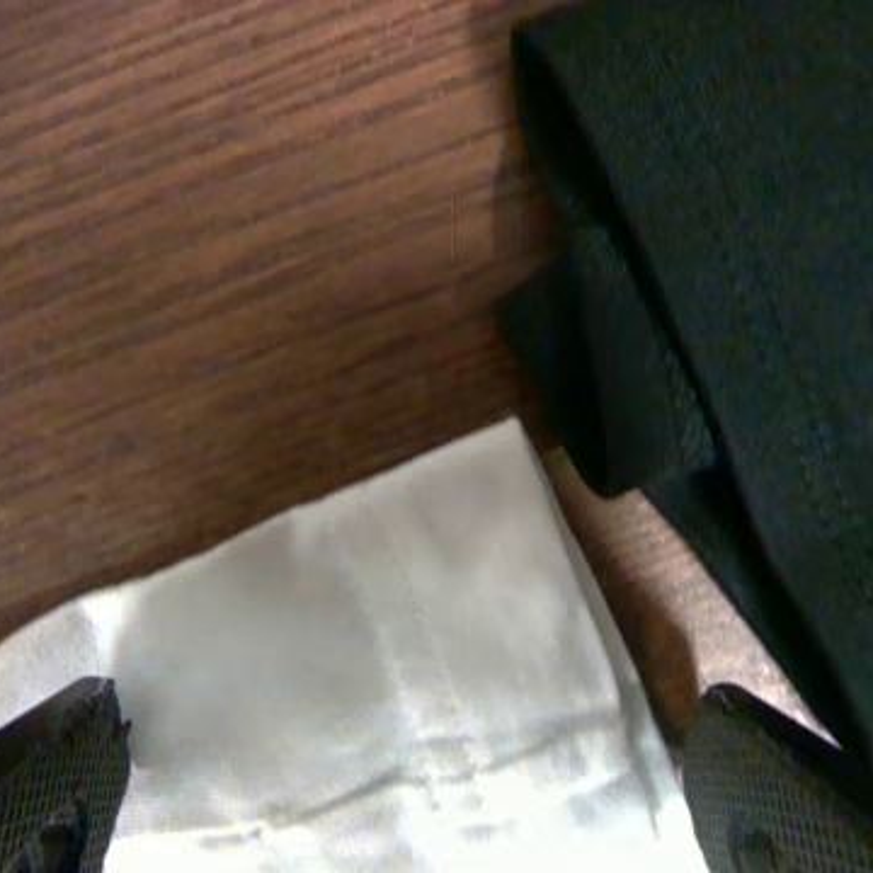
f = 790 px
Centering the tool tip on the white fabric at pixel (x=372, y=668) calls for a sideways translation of 4 mm to the left.
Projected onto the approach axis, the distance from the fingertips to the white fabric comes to 6 mm.
